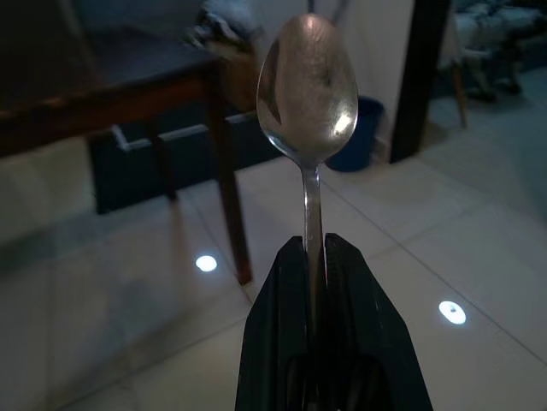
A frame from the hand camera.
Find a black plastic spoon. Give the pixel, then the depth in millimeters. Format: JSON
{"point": null, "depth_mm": null}
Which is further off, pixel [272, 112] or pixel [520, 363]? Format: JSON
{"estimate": "pixel [520, 363]"}
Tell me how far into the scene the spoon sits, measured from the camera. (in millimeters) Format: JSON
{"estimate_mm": 125}
